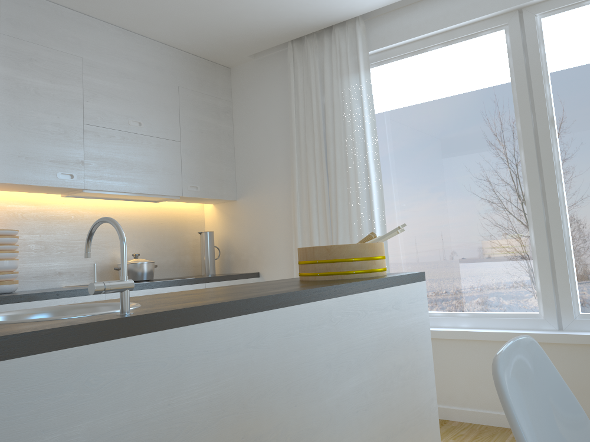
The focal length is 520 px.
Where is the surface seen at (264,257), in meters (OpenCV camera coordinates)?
(-0.24, 0.29, 4.17)

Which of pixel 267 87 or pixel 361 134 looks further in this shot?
pixel 267 87

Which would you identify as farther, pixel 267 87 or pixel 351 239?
pixel 267 87

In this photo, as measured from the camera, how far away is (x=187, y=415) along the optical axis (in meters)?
1.17

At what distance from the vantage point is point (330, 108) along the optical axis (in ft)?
12.3

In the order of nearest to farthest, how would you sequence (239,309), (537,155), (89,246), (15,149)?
(89,246), (239,309), (15,149), (537,155)

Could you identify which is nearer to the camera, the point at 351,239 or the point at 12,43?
the point at 12,43

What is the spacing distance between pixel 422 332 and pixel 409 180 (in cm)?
154

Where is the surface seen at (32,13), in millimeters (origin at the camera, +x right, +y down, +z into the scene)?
(-1559, -1231, 3027)

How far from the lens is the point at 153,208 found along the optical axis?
413 centimetres

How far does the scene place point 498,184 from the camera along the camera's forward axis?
10.6ft

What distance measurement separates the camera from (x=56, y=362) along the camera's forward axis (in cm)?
93

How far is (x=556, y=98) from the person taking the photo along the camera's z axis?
9.94 ft

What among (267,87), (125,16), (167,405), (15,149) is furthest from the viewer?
(267,87)

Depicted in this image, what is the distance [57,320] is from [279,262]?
3.04 m

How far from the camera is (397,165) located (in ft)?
11.9

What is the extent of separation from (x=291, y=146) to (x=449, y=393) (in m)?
2.02

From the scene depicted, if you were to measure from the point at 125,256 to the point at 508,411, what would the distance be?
798mm

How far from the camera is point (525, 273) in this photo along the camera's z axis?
312cm

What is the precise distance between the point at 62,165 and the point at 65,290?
762 millimetres

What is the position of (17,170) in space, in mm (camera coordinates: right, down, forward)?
(-1548, -285, 2892)

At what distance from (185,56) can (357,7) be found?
1402mm

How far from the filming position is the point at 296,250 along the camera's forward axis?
12.8 feet
